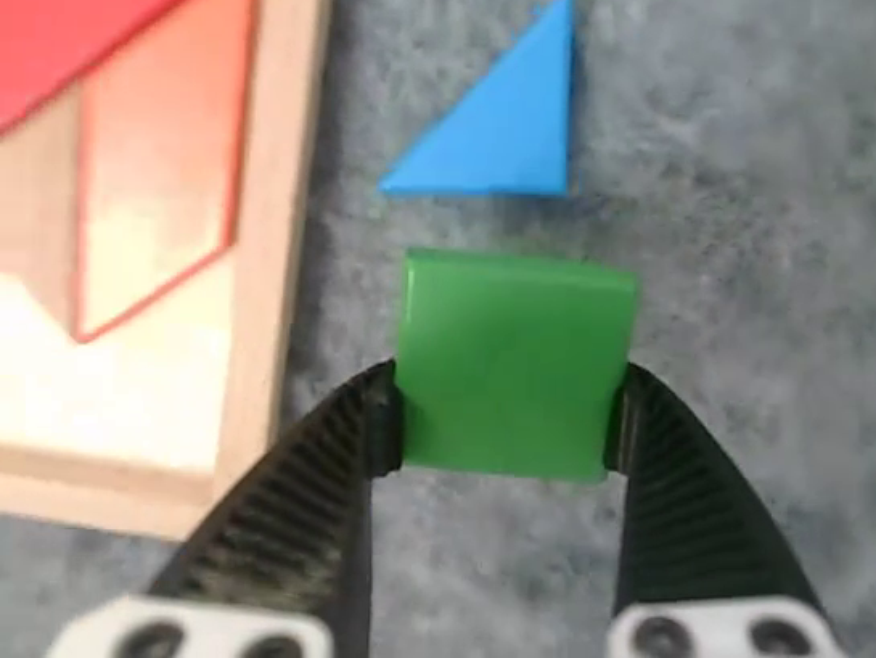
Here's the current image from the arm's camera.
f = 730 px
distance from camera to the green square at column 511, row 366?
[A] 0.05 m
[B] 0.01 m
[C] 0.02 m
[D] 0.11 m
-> D
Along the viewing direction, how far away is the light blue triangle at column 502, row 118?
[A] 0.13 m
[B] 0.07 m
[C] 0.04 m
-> A
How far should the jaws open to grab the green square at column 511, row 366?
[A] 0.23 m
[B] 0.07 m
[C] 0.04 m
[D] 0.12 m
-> C
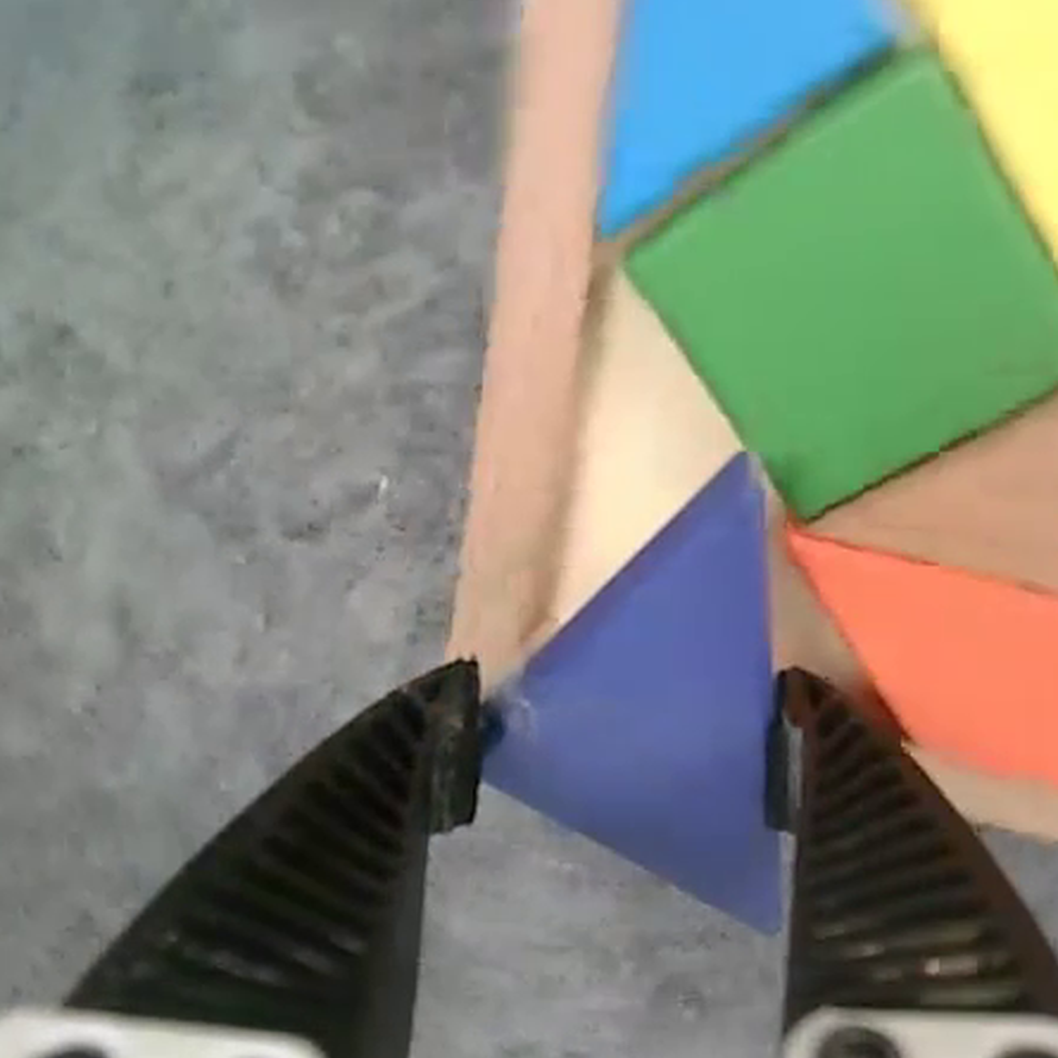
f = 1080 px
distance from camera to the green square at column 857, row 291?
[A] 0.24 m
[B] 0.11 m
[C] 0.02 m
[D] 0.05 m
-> B
